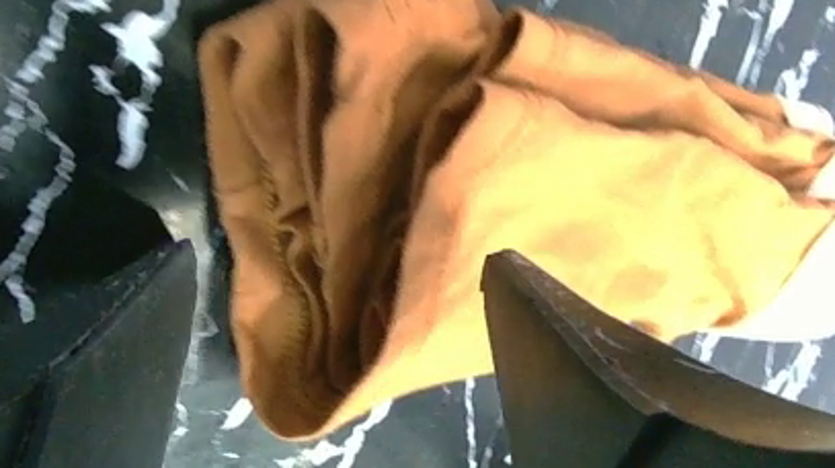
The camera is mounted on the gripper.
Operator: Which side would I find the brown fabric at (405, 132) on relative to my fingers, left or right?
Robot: Right, as far as I can tell.
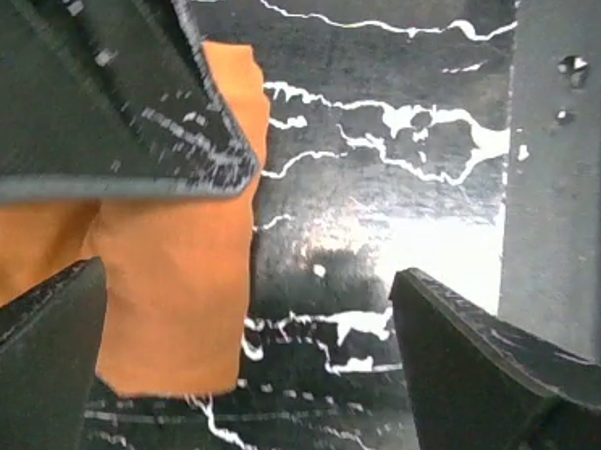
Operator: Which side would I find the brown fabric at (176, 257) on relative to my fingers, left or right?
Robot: Left, as far as I can tell.
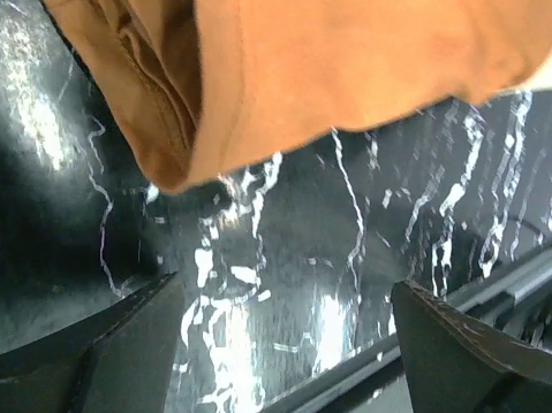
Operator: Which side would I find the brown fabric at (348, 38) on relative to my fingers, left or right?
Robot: Right, as far as I can tell.
